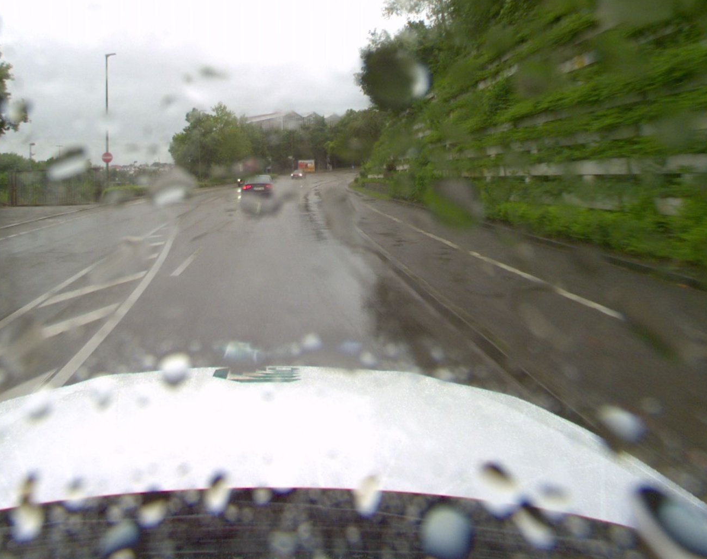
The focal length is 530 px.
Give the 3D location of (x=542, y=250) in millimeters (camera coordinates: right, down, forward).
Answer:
(2770, -520, 8909)

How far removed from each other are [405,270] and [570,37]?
8113 millimetres

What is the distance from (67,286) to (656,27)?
10282 millimetres

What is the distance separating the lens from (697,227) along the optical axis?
21.8 ft

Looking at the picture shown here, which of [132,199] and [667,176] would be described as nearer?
[667,176]

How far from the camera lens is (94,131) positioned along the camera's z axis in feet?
86.3

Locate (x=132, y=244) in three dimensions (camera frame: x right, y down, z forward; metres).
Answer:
(-4.43, -0.62, 10.05)

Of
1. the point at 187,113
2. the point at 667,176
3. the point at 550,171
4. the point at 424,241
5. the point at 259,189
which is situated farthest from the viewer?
the point at 187,113

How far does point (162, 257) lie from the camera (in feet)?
28.4

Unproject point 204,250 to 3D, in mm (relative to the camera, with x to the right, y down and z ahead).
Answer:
(-2752, -483, 9447)

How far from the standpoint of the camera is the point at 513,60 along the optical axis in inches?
598

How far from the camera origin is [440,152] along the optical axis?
66.0ft

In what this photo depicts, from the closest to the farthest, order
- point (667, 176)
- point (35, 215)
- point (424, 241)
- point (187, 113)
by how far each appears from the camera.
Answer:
point (667, 176)
point (424, 241)
point (35, 215)
point (187, 113)

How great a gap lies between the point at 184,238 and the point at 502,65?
10.9 metres

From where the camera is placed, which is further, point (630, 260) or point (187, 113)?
point (187, 113)

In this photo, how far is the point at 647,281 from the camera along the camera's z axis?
682cm

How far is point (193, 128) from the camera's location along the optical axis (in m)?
54.8

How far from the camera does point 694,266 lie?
6.95 m

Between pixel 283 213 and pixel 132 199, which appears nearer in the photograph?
pixel 283 213

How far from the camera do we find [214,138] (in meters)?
57.5

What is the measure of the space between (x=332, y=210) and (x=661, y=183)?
12240 millimetres

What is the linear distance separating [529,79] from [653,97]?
5797 mm

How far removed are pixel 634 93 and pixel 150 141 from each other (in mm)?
24609
